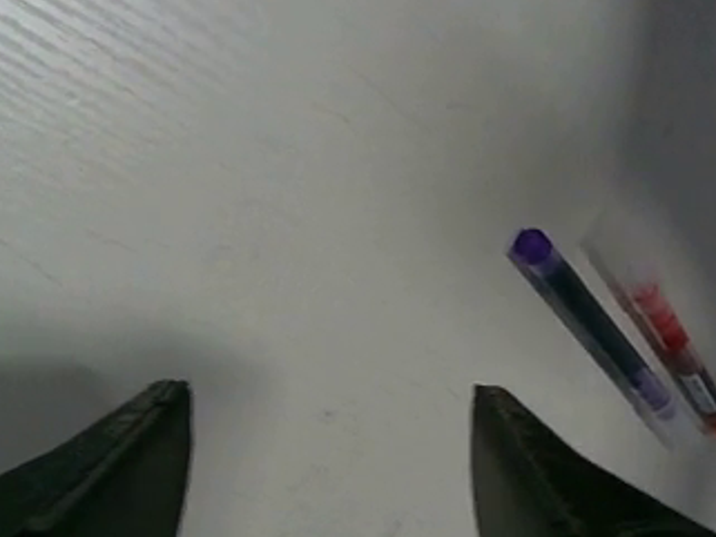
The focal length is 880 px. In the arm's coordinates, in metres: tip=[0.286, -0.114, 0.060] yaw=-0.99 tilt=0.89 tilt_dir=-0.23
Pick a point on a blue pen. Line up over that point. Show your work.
Blue pen: at (536, 257)
Spot straight below the gripper: (181, 331)
Gap right in the image ~ 0.107 m
Gap up in the image ~ -0.002 m
Image right, in the arm's axes = (cos(yaw), sin(yaw)) = (cos(-0.99), sin(-0.99)) = (0.549, -0.836)
Image up, in the arm's axes = (-sin(yaw), cos(yaw)) = (0.836, 0.549)
Move = gap right * image right + gap up * image up = 0.107 * (0.549, -0.836) + (-0.002) * (0.836, 0.549) = (0.057, -0.091) m
Target = tip + move = (0.286, -0.114) + (0.057, -0.091) = (0.343, -0.205) m
Length of the move = sqrt(0.057**2 + (-0.091)**2) = 0.107 m
Lined up to begin with (within 0.02 m)? 0.107 >= 0.02, so no
